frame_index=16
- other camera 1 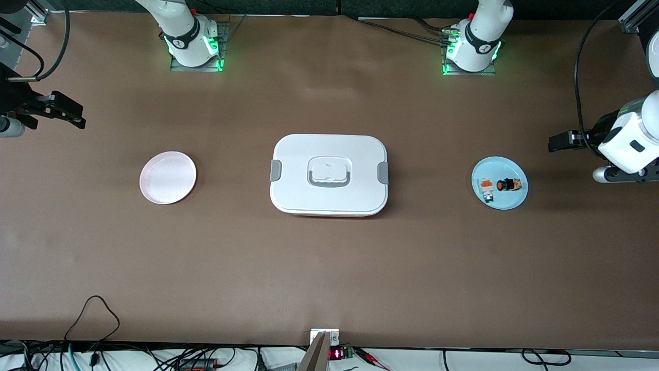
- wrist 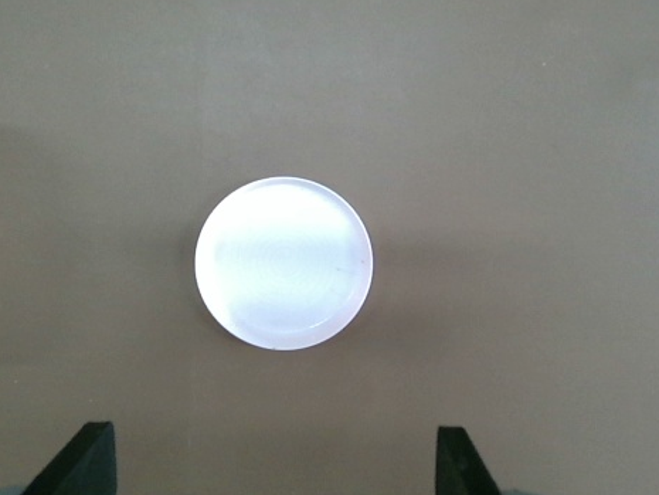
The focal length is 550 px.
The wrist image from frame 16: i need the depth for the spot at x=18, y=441 24.0 inches, roughly.
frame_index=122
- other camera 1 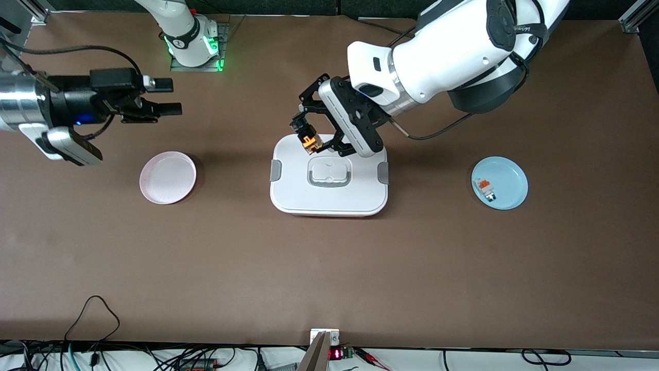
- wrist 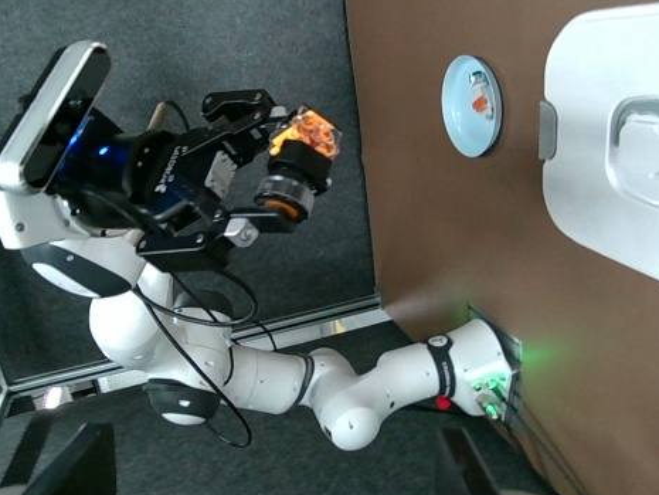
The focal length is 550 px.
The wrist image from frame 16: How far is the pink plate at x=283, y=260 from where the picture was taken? 23.1 inches.
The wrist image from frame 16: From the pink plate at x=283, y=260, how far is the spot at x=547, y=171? About 11.7 inches.
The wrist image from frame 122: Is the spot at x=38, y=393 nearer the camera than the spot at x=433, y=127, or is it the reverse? That would be the spot at x=433, y=127.
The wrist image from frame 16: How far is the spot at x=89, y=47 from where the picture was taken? It's 21.2 inches away.
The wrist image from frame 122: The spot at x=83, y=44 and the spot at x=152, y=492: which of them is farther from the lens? That would be the spot at x=152, y=492.
